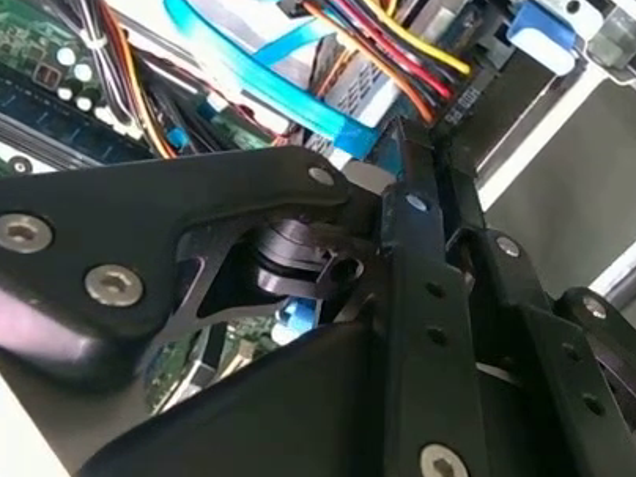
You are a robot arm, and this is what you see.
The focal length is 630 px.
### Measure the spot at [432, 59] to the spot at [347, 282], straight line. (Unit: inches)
About 2.7 in apart.

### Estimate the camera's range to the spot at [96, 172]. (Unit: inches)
I'd estimate 3.4 in.

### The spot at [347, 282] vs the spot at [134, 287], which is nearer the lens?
The spot at [134, 287], by the look of it.

